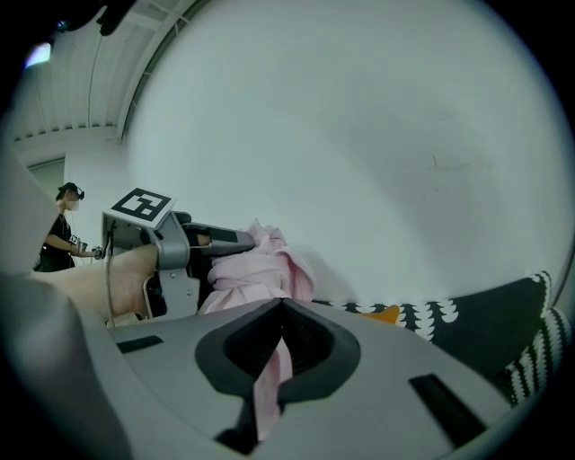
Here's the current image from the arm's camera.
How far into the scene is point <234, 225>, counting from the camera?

401 mm.

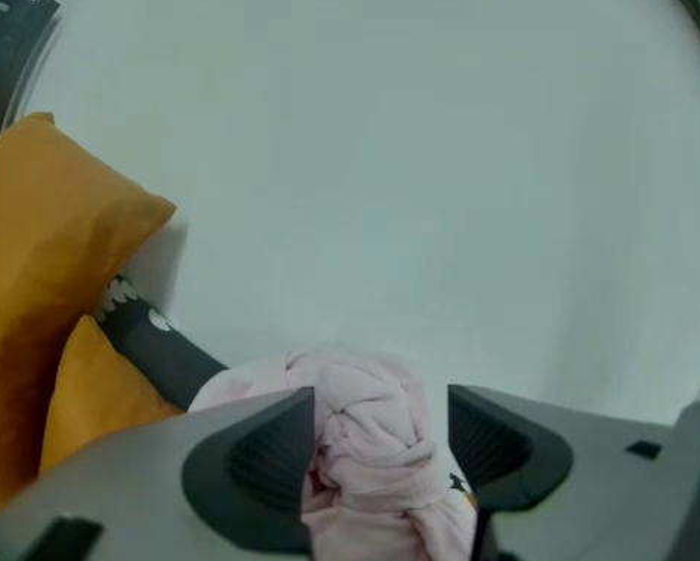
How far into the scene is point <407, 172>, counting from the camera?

201 mm.

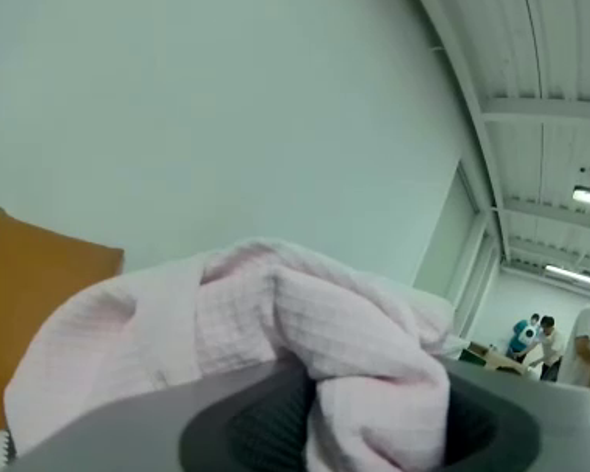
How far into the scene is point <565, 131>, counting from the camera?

1064 mm.

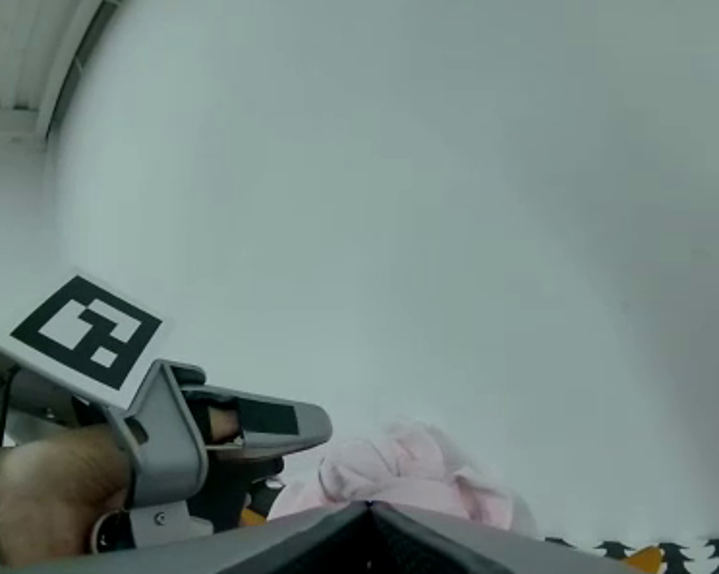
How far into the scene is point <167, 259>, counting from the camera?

576 mm.

